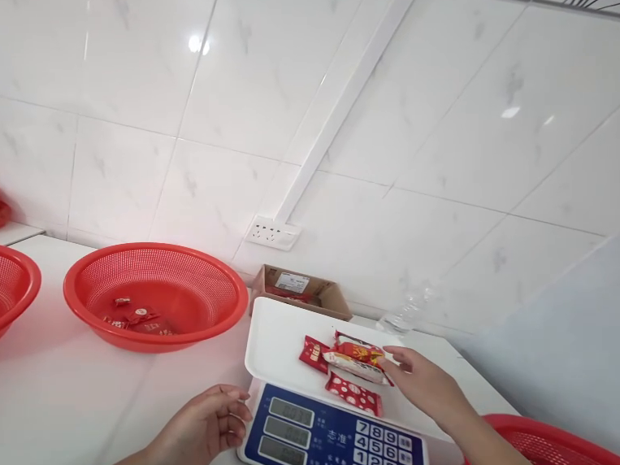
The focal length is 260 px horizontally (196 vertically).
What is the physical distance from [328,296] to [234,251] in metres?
0.30

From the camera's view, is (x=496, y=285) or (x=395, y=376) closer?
(x=395, y=376)

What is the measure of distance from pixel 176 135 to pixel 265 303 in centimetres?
52.8

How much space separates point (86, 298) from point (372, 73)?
2.567 ft

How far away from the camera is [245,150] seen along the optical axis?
56.1cm

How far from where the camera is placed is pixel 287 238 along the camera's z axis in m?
0.66

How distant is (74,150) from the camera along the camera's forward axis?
47.4 cm

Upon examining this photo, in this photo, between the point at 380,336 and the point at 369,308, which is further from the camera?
the point at 369,308

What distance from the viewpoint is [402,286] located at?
81.7 centimetres

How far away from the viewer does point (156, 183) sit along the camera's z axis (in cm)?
56.0

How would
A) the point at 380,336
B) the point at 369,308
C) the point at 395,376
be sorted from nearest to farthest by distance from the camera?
the point at 395,376 → the point at 380,336 → the point at 369,308

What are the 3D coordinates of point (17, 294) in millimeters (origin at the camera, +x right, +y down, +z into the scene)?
(-454, 137, 278)

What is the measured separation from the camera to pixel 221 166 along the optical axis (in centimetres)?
56.9

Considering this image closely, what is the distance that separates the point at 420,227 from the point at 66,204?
0.92m

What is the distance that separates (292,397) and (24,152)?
89.6 cm

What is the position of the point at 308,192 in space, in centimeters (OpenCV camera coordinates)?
(-0.7, -12.2, 63.1)

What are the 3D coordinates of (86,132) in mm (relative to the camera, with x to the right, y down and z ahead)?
(-506, -319, 463)

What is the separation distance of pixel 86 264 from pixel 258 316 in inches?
14.17

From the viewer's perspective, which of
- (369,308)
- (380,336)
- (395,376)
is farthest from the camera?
(369,308)

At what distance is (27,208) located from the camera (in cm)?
51.1

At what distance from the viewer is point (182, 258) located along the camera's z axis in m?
0.56

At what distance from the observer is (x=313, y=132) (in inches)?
22.47
